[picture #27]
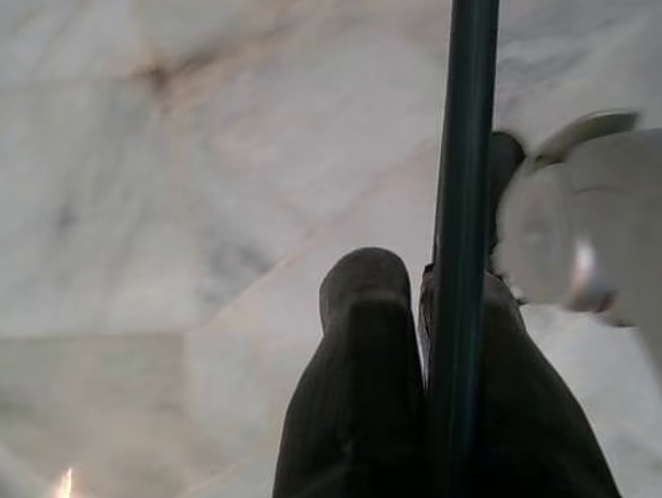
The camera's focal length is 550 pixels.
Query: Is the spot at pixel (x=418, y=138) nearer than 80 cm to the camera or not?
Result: yes
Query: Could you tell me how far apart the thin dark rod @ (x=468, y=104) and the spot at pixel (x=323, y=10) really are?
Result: 58.6 cm
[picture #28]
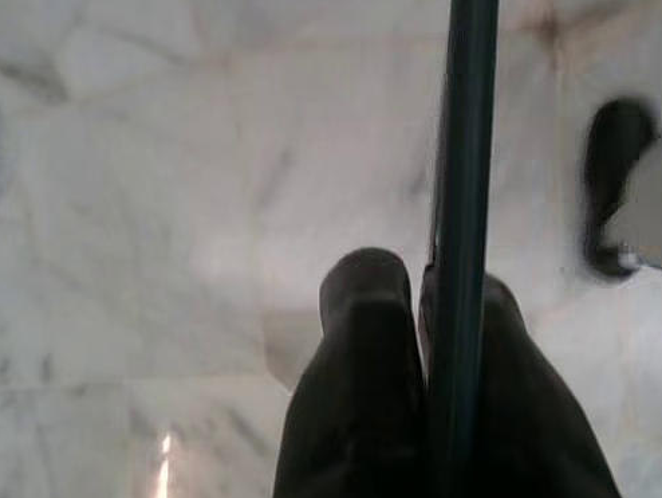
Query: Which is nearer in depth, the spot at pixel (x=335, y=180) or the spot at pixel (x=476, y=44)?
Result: the spot at pixel (x=476, y=44)
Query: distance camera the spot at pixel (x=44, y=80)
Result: 69.9 cm
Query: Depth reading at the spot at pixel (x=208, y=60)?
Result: 63.6 cm
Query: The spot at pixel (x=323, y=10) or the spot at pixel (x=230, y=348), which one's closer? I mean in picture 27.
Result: the spot at pixel (x=323, y=10)
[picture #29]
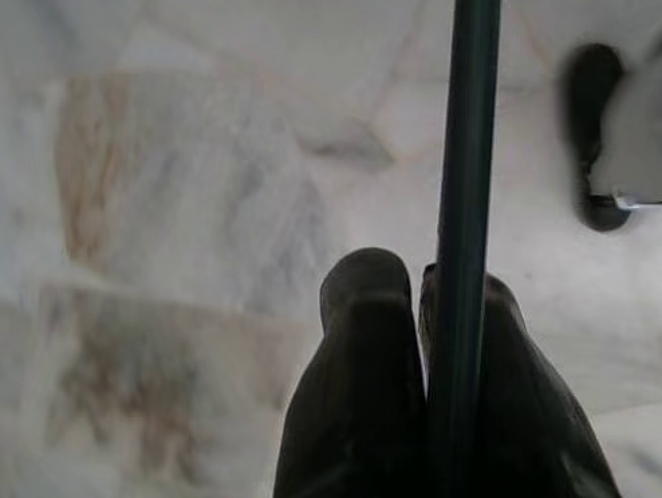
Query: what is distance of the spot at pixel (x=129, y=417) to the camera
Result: 94.7 cm
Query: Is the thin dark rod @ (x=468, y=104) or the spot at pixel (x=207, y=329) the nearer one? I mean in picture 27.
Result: the thin dark rod @ (x=468, y=104)
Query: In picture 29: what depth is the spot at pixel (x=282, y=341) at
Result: 78.3 cm
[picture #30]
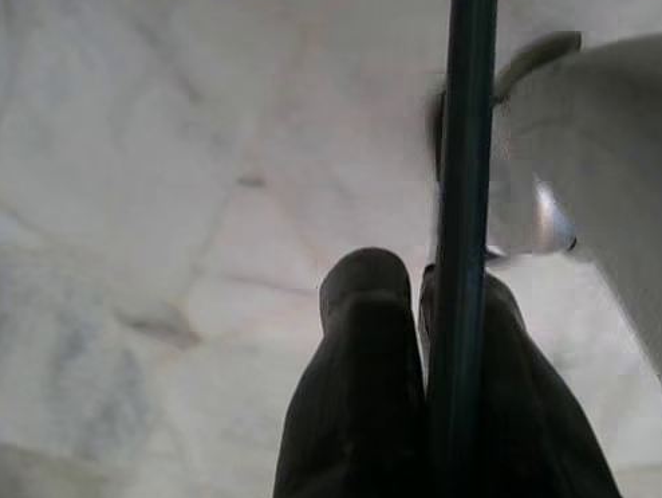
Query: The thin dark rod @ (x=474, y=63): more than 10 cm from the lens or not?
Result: no
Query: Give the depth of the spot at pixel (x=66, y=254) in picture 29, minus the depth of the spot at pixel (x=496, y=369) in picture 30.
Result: 81.7 cm
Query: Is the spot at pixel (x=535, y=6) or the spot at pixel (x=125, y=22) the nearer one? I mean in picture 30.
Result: the spot at pixel (x=535, y=6)
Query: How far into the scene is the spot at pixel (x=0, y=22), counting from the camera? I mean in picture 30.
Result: 67.8 cm
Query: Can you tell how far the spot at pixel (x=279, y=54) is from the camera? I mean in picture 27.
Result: 61.1 cm
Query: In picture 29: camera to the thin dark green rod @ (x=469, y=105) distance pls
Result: 6.1 cm
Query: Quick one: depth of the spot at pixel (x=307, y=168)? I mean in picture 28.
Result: 64.1 cm
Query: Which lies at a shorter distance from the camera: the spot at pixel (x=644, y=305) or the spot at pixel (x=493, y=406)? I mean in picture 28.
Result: the spot at pixel (x=493, y=406)
